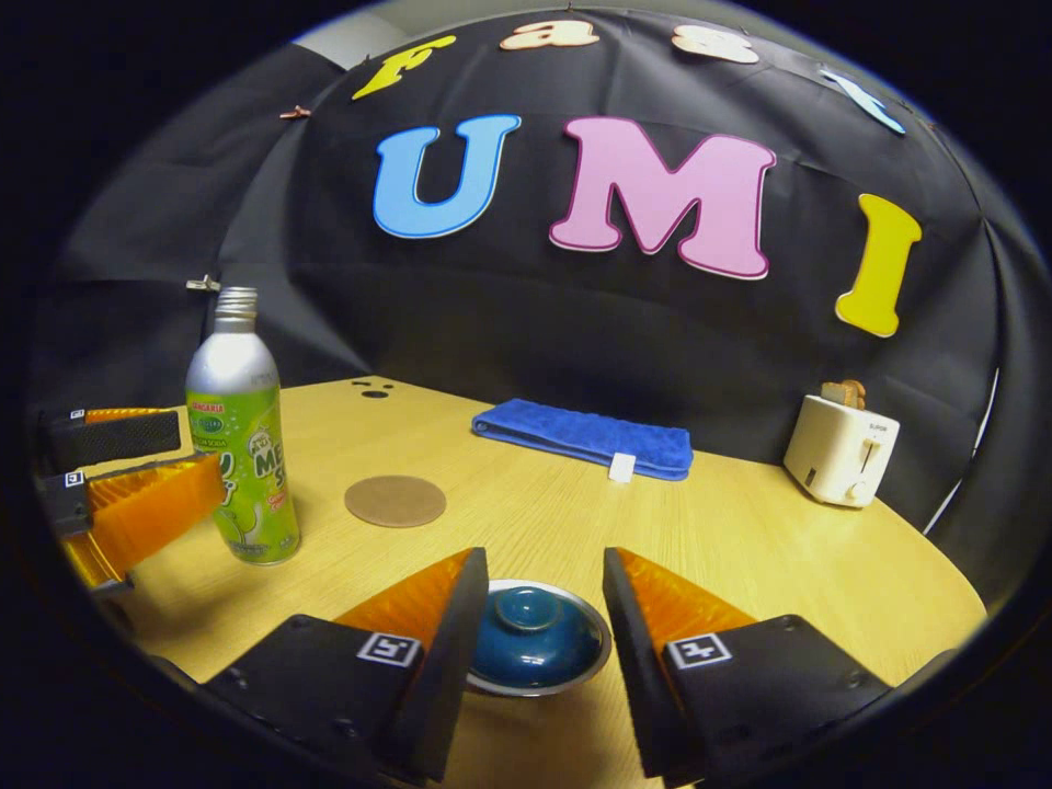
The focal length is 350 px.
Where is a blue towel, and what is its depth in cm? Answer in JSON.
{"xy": [587, 436], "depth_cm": 48.4}
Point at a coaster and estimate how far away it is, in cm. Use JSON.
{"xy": [398, 502], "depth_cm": 26.2}
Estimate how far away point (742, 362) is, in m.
0.476
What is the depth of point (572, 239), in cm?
47.9
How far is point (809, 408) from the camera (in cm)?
44.6
